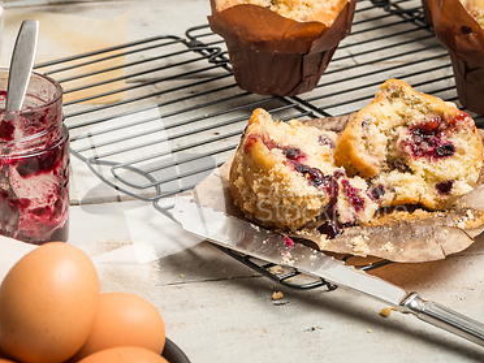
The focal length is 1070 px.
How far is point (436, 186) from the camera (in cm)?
60.2
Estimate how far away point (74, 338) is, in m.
0.432
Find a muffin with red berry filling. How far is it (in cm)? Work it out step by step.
Pixel: (294, 177)
Opposite edges: (237, 148), (372, 215)
Size in pixels = √((372 - 237)² + (215 - 148)²) = 151 px
Real size ≈ 8.1 cm
Distance = focal length × real size / size in pixels = 1070 × 8.1 / 151 = 57.4 cm
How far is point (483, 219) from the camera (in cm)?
58.5
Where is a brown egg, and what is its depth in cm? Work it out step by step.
Pixel: (47, 305)
Opposite edges: (21, 362), (73, 246)
Size in pixels = √((73 - 21)² + (362 - 246)²) = 127 px
Real size ≈ 5.1 cm
Distance = focal length × real size / size in pixels = 1070 × 5.1 / 127 = 43.0 cm
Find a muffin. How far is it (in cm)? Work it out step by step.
Pixel: (357, 163)
Opposite edges: (229, 186), (482, 142)
Size in pixels = √((482 - 229)² + (186 - 142)²) = 257 px
Real size ≈ 14.4 cm
Distance = focal length × real size / size in pixels = 1070 × 14.4 / 257 = 60.0 cm
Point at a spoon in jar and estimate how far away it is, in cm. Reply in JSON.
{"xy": [17, 85], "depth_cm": 53.6}
